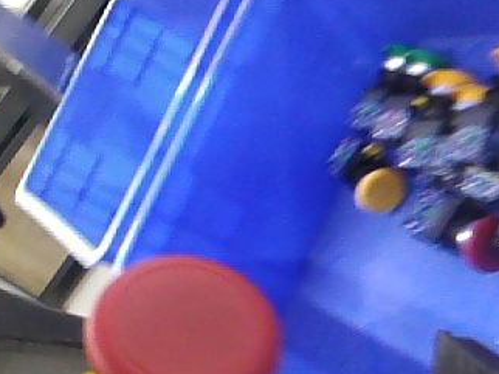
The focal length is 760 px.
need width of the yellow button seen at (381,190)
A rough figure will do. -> 4 centimetres
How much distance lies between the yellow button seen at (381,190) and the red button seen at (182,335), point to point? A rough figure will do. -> 48 centimetres
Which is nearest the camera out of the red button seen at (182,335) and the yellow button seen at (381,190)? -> the red button
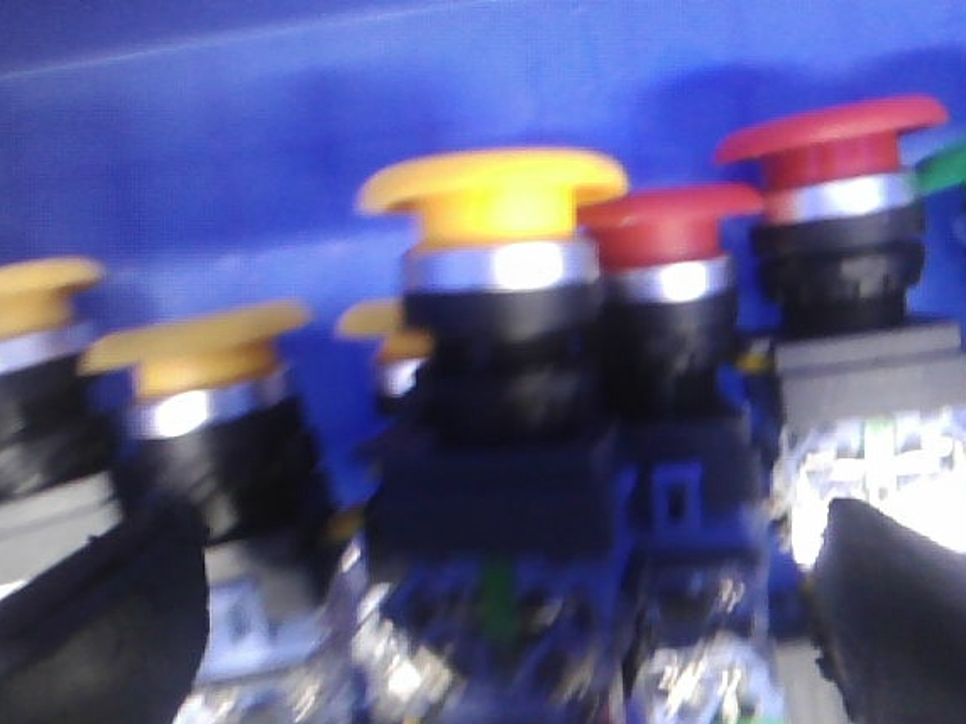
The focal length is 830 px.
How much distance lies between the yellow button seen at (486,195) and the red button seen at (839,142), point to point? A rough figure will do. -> 6 centimetres
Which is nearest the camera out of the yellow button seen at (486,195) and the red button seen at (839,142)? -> the yellow button
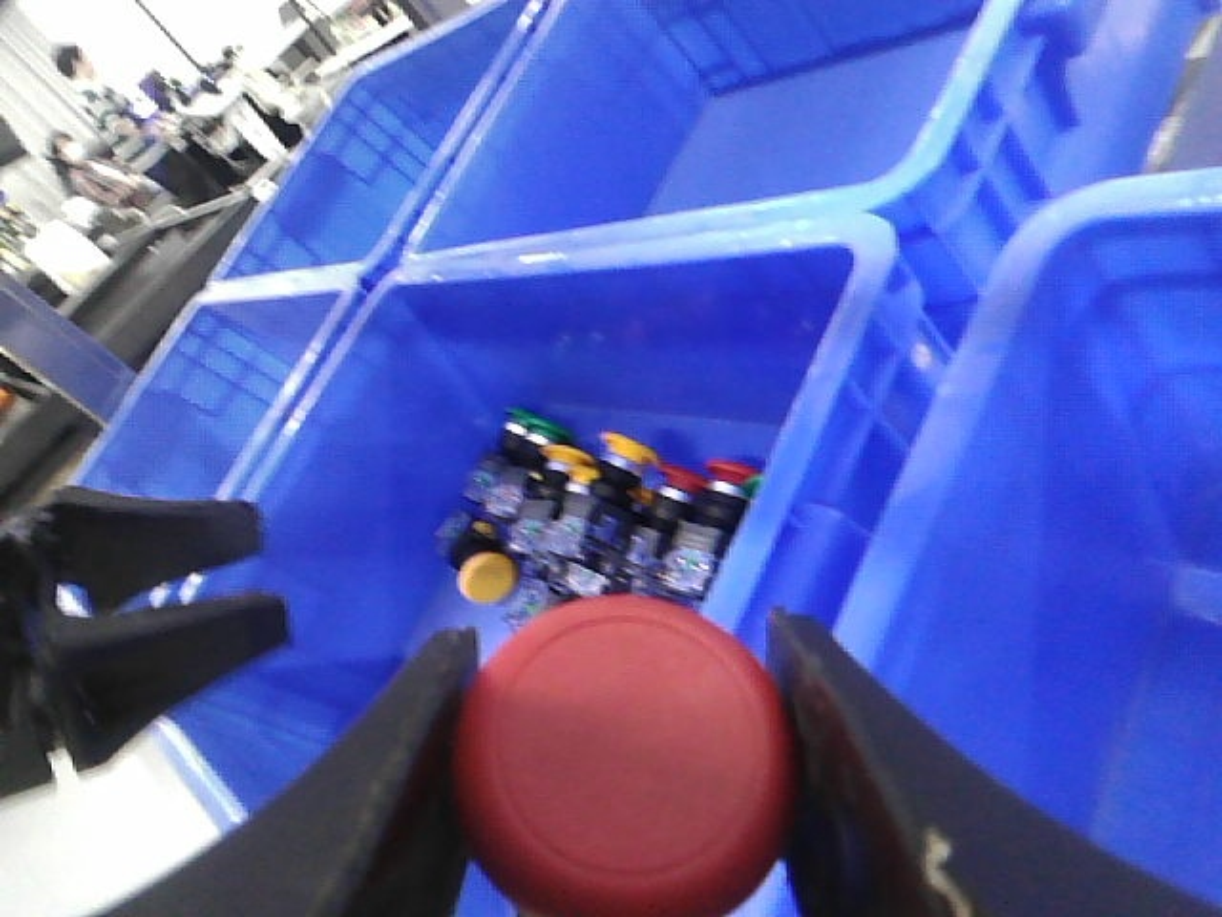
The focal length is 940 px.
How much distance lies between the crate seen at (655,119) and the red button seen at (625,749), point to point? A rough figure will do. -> 75 centimetres
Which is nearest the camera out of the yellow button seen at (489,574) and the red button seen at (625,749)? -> the red button
